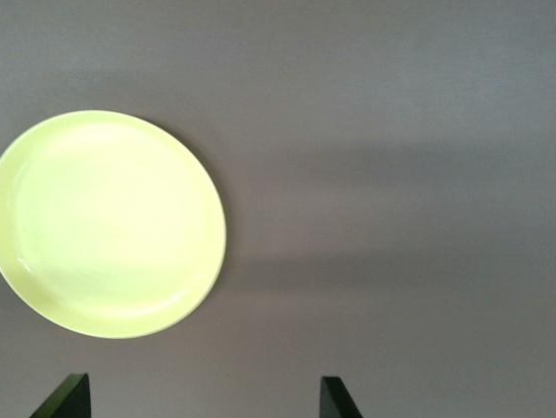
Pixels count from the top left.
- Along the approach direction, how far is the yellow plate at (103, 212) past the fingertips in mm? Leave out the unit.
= 158
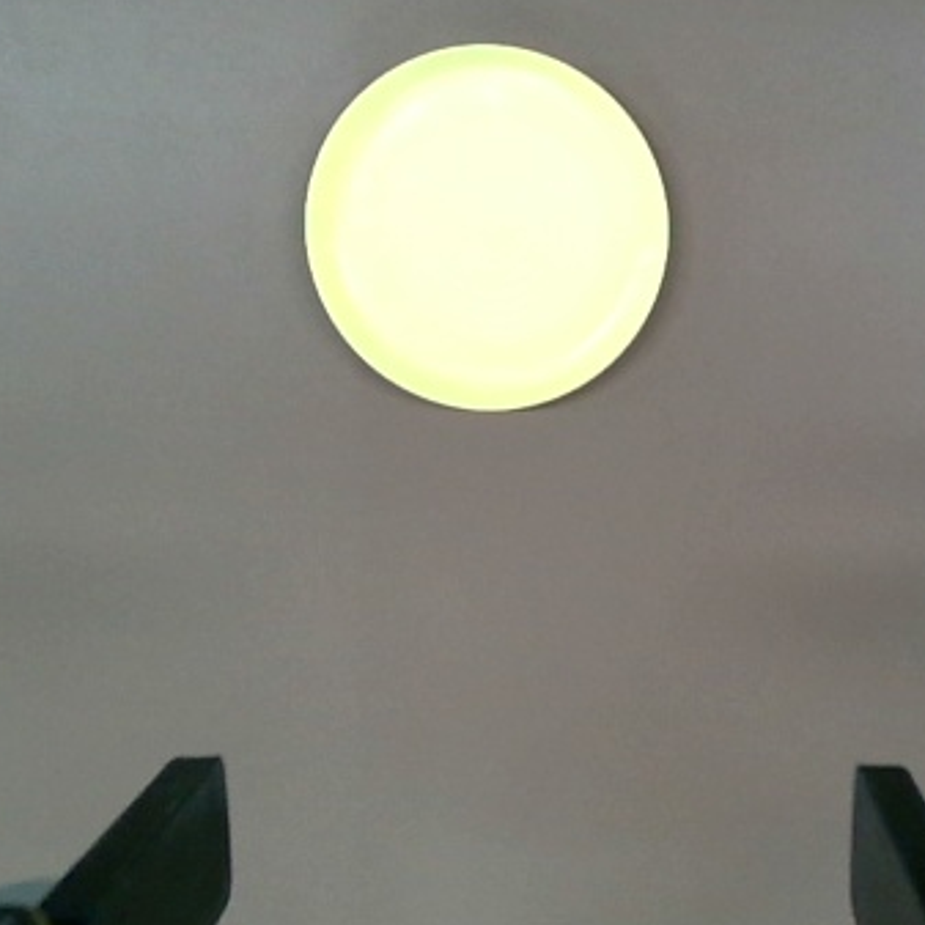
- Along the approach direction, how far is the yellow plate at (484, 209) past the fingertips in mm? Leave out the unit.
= 407
